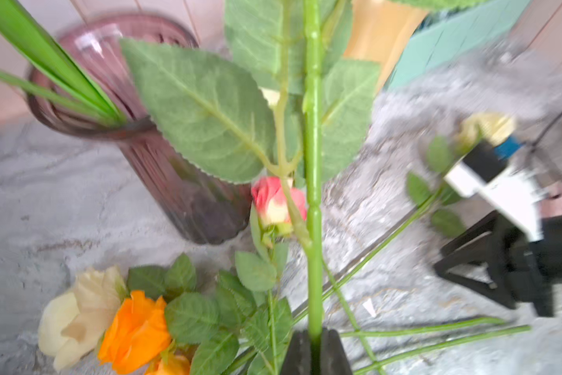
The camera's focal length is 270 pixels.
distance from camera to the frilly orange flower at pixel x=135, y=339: 0.231 metres
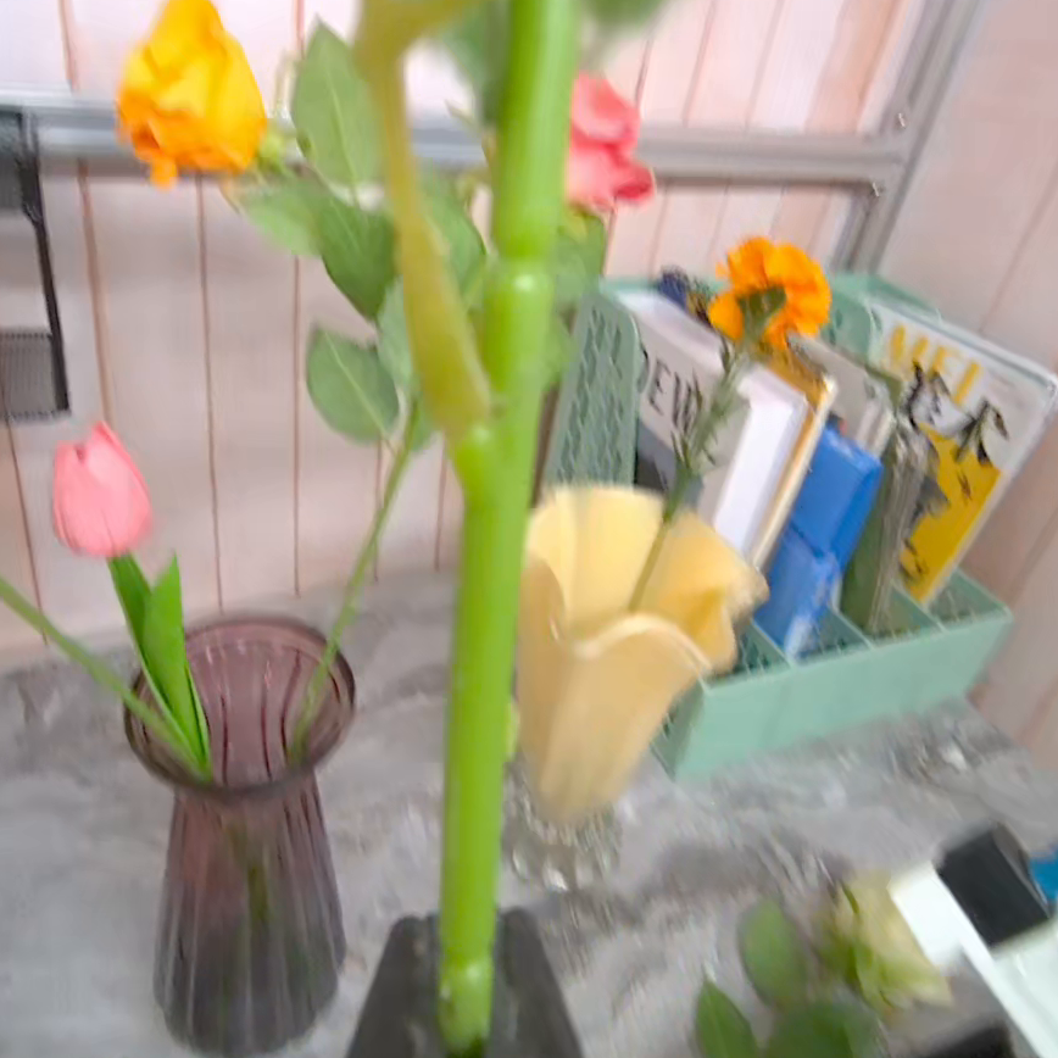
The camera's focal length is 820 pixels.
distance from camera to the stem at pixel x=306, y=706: 0.363 metres
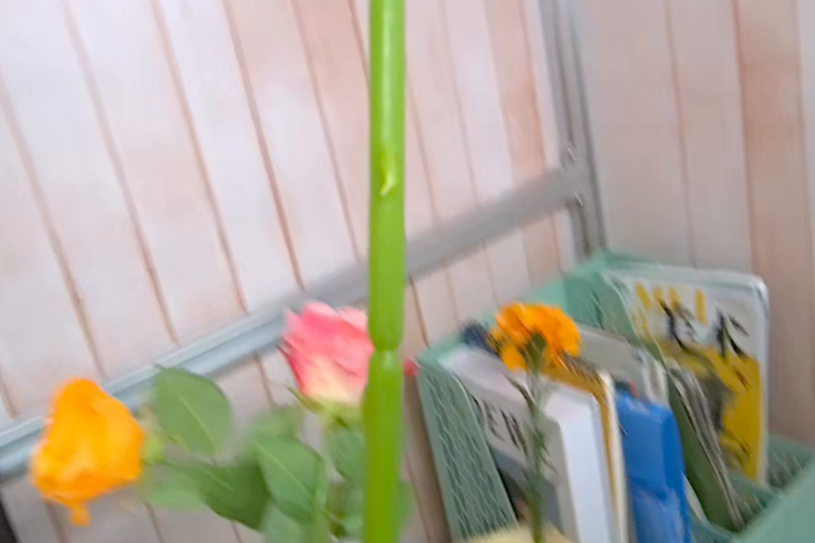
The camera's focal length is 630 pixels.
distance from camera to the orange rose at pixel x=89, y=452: 0.340 metres
